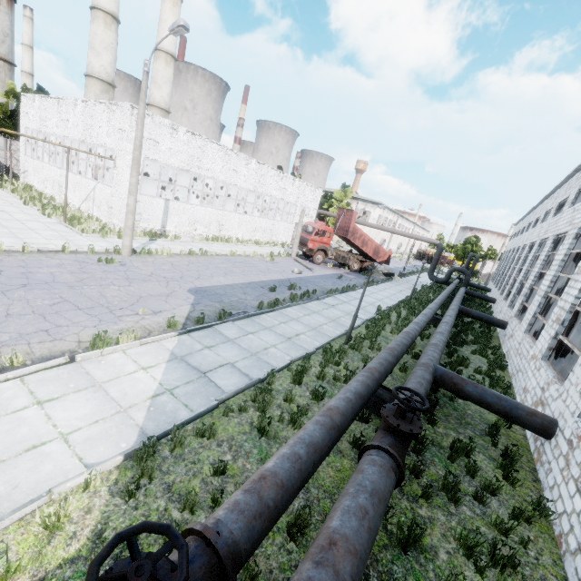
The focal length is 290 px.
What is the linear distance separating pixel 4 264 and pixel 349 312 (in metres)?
14.8

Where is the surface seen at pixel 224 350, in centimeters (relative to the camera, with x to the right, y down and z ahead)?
(-199, 183, 879)

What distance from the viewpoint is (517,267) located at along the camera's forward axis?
2503 cm

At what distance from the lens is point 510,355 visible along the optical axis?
14609 millimetres

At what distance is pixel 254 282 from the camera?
16.7 metres

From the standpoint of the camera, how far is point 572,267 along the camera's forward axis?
43.9 ft

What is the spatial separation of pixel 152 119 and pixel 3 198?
1225 centimetres

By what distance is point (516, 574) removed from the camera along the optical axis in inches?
183

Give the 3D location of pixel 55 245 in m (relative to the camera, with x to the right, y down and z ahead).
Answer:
(-11.21, -2.15, 13.88)

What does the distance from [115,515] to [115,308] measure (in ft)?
22.5

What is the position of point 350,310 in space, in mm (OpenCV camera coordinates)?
(3435, 1111, 16531)

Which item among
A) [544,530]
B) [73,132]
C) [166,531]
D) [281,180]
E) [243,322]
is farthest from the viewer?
[281,180]

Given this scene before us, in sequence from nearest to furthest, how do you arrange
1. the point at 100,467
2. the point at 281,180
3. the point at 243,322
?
the point at 100,467 → the point at 243,322 → the point at 281,180

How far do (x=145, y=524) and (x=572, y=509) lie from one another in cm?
744

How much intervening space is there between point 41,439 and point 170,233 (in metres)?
20.4

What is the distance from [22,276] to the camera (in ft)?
32.7

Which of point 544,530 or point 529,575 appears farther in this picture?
point 544,530

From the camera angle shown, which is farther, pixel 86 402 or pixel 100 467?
pixel 86 402

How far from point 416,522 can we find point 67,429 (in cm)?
624

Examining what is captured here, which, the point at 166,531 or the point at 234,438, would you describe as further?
the point at 234,438

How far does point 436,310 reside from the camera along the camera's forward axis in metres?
16.9

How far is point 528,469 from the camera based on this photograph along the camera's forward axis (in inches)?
284

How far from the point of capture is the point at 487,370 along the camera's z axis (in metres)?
12.3
